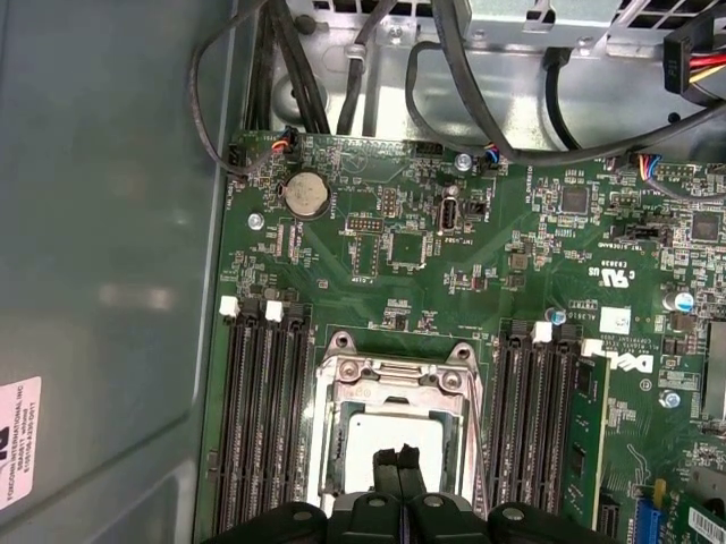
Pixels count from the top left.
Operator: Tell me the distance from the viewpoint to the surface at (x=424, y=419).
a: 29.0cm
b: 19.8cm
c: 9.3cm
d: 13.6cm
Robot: b
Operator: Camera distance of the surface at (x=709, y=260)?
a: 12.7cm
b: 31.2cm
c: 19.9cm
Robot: c
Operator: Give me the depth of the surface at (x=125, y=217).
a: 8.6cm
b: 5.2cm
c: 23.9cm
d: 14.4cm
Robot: d
